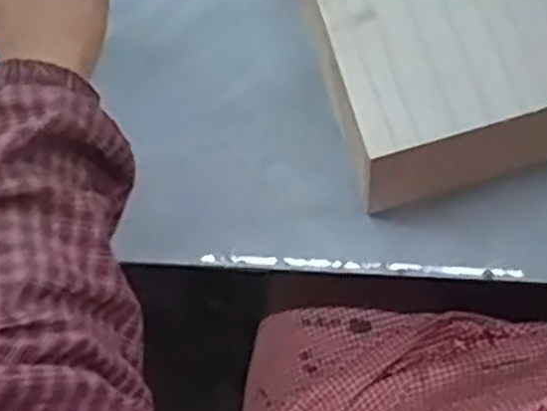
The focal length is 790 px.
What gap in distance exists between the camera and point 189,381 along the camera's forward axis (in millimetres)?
1112

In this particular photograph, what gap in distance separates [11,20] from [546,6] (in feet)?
0.923

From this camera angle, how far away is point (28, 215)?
36.2 centimetres

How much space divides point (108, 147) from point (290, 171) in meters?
0.170

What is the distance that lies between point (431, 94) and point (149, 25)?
0.239m

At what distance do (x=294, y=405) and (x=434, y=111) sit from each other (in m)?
0.239

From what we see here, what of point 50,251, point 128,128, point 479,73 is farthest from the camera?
point 128,128

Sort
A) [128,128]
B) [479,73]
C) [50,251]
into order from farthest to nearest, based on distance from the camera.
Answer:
[128,128], [479,73], [50,251]

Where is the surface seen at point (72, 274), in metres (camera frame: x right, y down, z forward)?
(-0.084, 0.028, 0.356)

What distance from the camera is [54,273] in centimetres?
34.9

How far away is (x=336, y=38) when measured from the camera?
41.9 cm

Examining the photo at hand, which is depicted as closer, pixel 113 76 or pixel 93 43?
pixel 93 43

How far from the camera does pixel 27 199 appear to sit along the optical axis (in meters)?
0.364

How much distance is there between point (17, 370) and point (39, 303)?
3.9 cm

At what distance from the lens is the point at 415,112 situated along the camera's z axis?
40.7 centimetres

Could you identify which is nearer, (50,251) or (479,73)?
(50,251)

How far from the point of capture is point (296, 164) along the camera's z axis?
53.9 cm

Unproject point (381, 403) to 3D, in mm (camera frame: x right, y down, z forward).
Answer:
(71, 128, 527)

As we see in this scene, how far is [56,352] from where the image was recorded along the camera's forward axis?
33.1 cm

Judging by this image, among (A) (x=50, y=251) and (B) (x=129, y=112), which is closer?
(A) (x=50, y=251)

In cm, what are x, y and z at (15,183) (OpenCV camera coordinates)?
(-10.8, -1.0, 35.6)

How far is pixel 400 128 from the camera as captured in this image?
1.327 ft

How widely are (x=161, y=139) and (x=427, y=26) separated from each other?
209mm
